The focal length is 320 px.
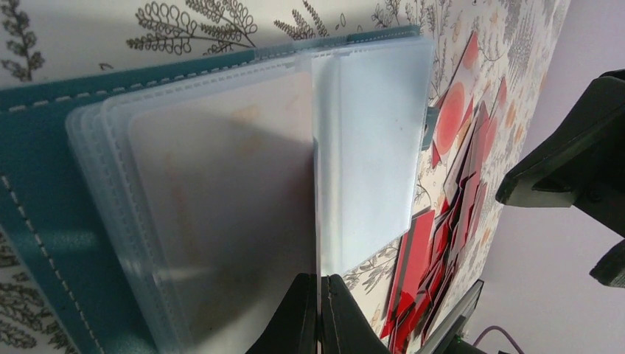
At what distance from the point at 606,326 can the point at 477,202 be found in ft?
1.702

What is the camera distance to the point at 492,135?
14.82 inches

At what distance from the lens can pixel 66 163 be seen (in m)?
0.060

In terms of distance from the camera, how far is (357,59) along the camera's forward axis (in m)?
0.105

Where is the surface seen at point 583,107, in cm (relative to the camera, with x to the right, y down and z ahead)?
(12.2, -3.1, 14.3)

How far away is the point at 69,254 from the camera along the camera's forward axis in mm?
65

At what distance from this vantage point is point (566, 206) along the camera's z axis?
17.1cm

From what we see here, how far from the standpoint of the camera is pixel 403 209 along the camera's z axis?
0.164m

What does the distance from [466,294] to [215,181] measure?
0.693 m

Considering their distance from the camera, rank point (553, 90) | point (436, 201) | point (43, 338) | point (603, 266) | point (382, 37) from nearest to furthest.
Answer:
point (43, 338) < point (603, 266) < point (382, 37) < point (436, 201) < point (553, 90)

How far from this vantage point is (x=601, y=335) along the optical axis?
0.649 metres

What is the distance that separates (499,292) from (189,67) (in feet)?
2.904

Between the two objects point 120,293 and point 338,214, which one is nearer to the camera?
point 120,293

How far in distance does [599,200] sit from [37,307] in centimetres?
22.9

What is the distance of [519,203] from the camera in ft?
0.451

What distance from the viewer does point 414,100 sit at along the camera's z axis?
0.447 ft

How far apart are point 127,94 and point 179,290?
0.047 meters

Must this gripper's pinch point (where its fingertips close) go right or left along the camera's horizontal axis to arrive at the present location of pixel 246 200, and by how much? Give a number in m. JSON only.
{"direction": "left", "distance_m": 0.020}

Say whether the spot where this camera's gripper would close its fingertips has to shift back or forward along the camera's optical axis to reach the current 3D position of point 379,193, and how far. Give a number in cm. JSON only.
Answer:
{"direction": "forward", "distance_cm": 4.7}

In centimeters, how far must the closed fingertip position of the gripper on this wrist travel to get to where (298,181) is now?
3.4

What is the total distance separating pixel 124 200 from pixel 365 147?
8.5 cm

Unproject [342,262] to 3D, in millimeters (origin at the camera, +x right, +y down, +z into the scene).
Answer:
(12, 37, 138)

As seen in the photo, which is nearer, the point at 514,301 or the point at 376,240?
the point at 376,240

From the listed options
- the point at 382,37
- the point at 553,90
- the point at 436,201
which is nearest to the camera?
the point at 382,37

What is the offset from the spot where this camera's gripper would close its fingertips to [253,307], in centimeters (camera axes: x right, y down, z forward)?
(-2.1, 0.7, 0.7)

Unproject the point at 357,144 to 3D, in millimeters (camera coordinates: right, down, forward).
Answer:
(16, -12, 119)

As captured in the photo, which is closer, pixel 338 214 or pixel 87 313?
pixel 87 313
